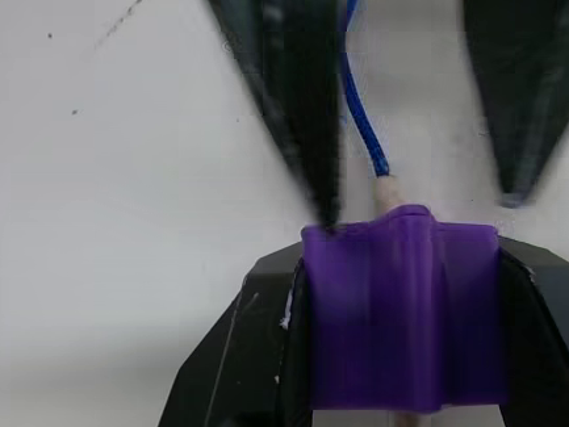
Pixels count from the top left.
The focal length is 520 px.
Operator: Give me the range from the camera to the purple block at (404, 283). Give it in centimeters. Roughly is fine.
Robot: 8 centimeters.
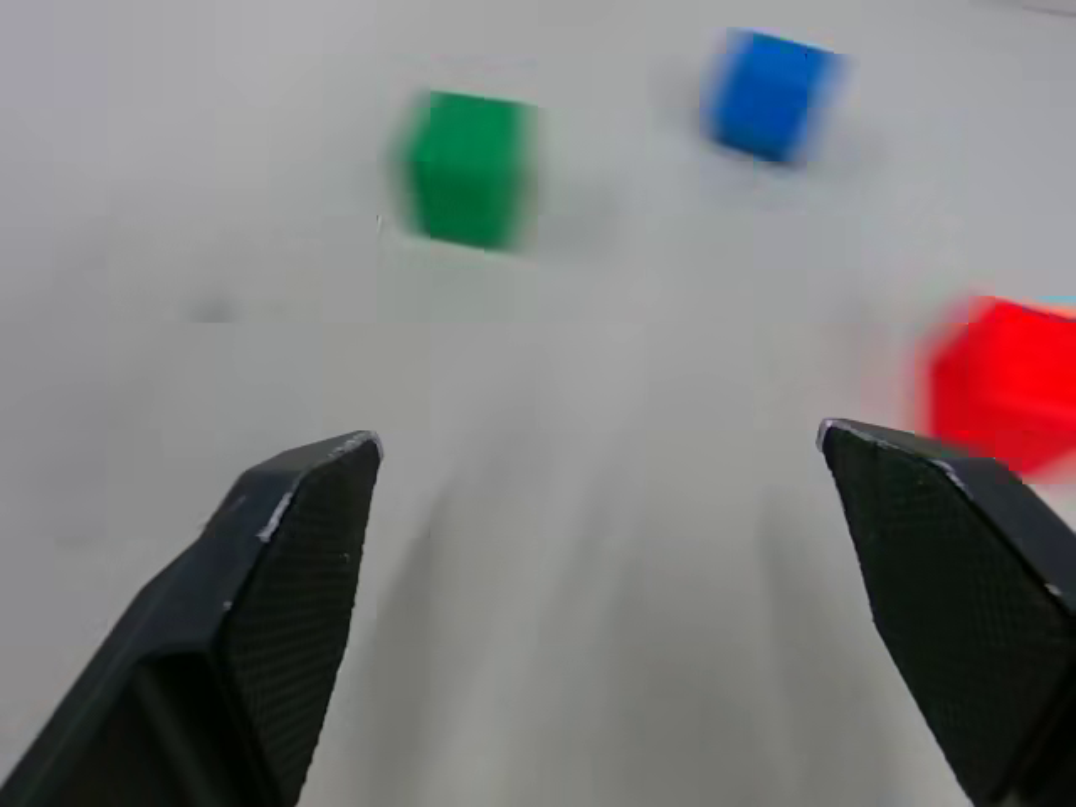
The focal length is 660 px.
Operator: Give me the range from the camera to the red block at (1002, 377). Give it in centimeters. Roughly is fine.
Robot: 14 centimeters.
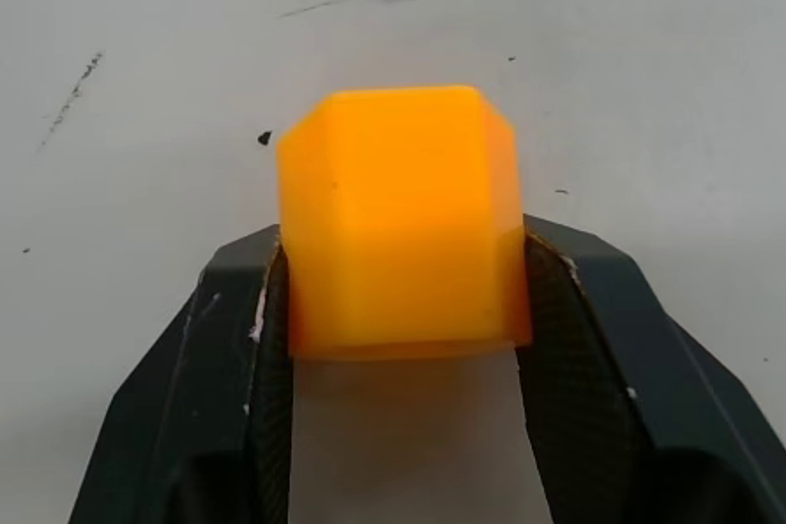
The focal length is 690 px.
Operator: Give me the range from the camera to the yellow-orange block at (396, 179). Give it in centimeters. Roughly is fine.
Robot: 8 centimeters.
